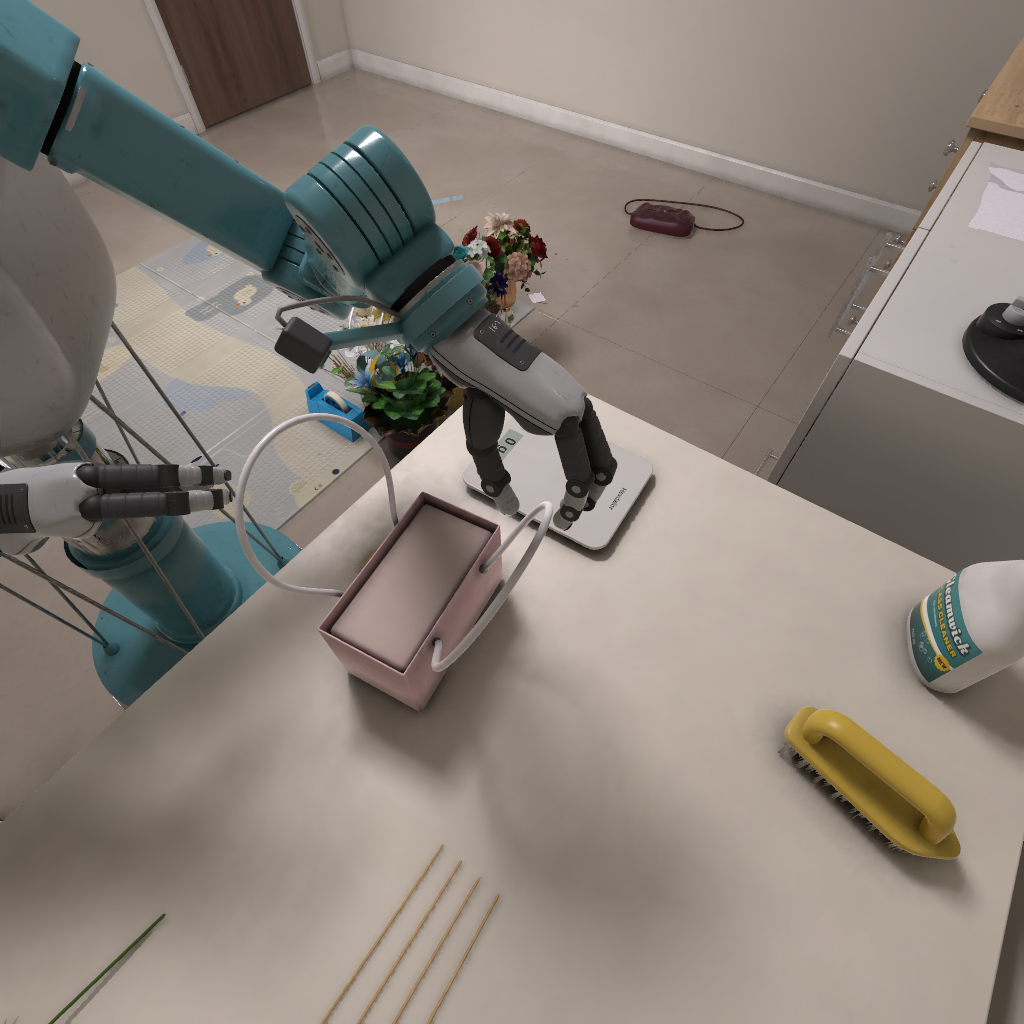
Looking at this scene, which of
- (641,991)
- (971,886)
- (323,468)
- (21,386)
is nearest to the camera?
(641,991)

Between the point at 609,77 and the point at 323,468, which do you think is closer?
the point at 323,468

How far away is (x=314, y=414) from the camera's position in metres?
0.532

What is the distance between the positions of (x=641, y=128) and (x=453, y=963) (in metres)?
3.405

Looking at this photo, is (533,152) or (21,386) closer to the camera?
(21,386)

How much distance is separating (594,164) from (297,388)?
199.9cm

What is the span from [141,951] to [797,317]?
8.072 feet

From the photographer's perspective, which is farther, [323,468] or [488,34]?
[488,34]

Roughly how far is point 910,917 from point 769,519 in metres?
0.428

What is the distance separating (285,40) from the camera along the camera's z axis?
129.20 inches

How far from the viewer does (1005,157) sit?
109.4cm

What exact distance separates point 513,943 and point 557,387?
47.7 centimetres

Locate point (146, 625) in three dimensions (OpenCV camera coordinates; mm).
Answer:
(-755, 235, 1180)

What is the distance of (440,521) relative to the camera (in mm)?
627

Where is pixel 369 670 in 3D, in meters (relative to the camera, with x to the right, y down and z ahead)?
(-0.143, 0.159, 0.572)

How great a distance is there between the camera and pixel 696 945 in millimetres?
497

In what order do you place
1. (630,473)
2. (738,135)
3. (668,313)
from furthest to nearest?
(738,135), (668,313), (630,473)

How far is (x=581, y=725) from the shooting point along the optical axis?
604 millimetres

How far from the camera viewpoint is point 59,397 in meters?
0.598

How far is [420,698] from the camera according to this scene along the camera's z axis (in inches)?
23.19

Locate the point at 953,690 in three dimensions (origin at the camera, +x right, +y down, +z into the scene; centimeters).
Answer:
(46.8, 18.9, 60.6)

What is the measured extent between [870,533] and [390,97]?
383.9 centimetres

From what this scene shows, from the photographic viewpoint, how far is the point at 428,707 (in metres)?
0.616
